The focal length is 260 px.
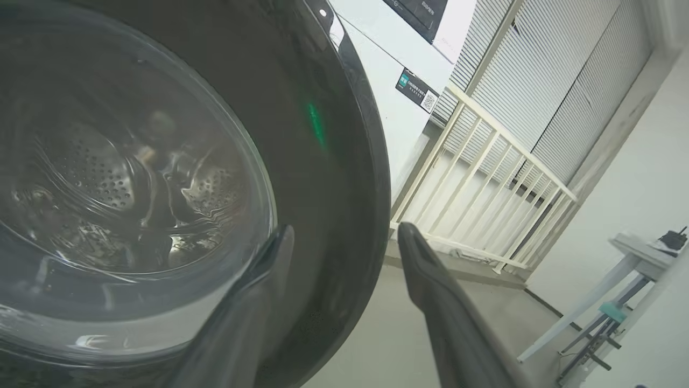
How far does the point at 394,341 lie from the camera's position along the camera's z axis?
946mm

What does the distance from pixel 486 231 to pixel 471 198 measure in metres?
0.437

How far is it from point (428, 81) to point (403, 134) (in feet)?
0.221

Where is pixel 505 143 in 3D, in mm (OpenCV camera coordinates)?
(1062, -293, 1720)

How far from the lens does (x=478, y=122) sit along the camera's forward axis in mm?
1561

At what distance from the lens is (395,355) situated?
88.3 cm

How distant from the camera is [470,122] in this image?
1555mm

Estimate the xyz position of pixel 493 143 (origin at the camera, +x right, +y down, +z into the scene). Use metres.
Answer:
(0.960, -0.285, 1.676)

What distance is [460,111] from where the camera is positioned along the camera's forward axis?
4.874ft

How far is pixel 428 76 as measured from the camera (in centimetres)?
30.5

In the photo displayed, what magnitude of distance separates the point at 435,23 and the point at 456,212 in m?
1.701

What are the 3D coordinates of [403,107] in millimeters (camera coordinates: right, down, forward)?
(68, -93, 304)

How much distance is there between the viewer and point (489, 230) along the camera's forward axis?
2066mm

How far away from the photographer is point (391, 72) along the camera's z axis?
282 mm

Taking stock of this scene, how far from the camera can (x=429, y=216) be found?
172.4 centimetres
